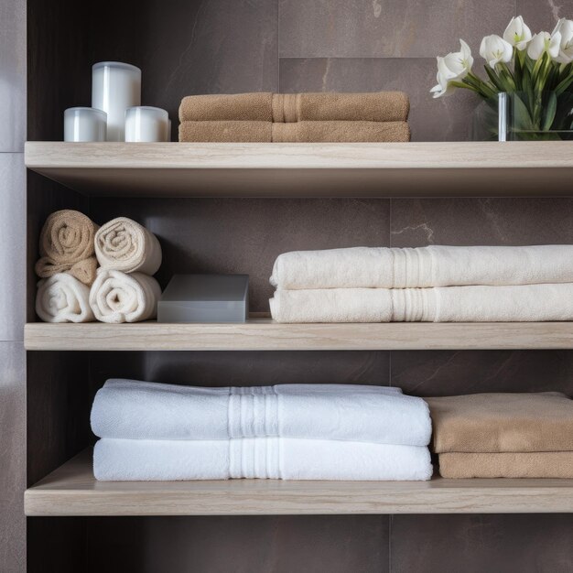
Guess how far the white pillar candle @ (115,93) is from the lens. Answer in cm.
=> 127.7
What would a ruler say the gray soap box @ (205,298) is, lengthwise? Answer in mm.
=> 122
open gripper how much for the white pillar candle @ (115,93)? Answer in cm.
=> 6.8
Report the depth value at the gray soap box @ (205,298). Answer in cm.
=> 123.2
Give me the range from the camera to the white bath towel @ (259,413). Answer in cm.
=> 119.6
